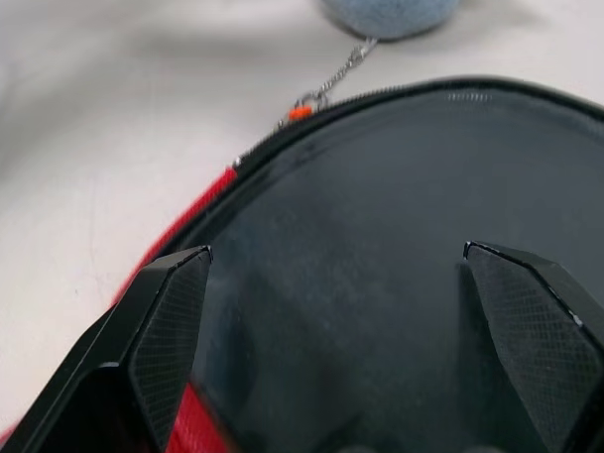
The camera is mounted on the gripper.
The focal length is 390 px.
- real distance pixel x=176, y=313 to pixel x=507, y=312: 6.9 cm
- real distance pixel x=388, y=31 to pixel x=273, y=189: 12.8 cm
- real distance pixel x=207, y=384 to pixel x=376, y=436: 4.3 cm
- pixel x=376, y=436 range from camera: 9.1 cm
- depth reading for pixel x=507, y=312: 8.4 cm
- pixel x=176, y=313 camera range: 7.7 cm
- farther-by pixel x=388, y=31 vs pixel x=273, y=189: 7.1 cm
- pixel x=207, y=384 z-depth: 9.8 cm
